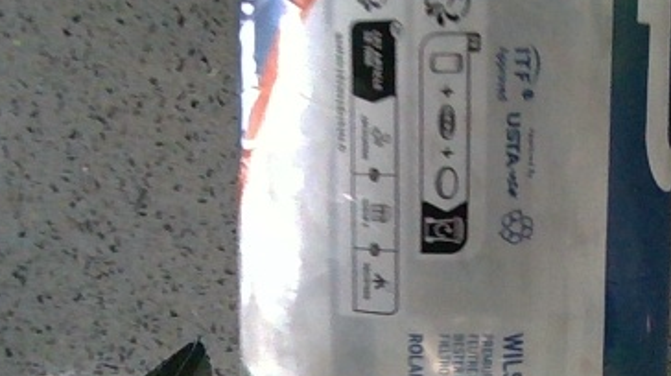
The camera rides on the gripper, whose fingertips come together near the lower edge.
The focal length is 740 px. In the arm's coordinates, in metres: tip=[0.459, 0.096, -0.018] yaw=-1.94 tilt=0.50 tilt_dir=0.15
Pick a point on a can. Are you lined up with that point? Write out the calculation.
Can: at (461, 8)
Going straight down, the gripper lands at: (500, 367)
Error right in the picture ≈ -0.005 m
Error up in the picture ≈ 0.047 m
Picture right, in the arm's axes = (cos(yaw), sin(yaw)) = (cos(-1.94), sin(-1.94)) = (-0.361, -0.933)
Picture up, in the arm's axes = (-sin(yaw), cos(yaw)) = (0.933, -0.361)
Move = error right × picture right + error up × picture up = -0.005 × (-0.361, -0.933) + 0.047 × (0.933, -0.361) = (0.046, -0.012) m
Target = tip + move = (0.459, 0.096) + (0.046, -0.012) = (0.505, 0.084) m
Length of the move = √(0.046² + (-0.012)²) = 0.048 m
Lined up (within 0.02 m)? 0.048 ≥ 0.02, so no
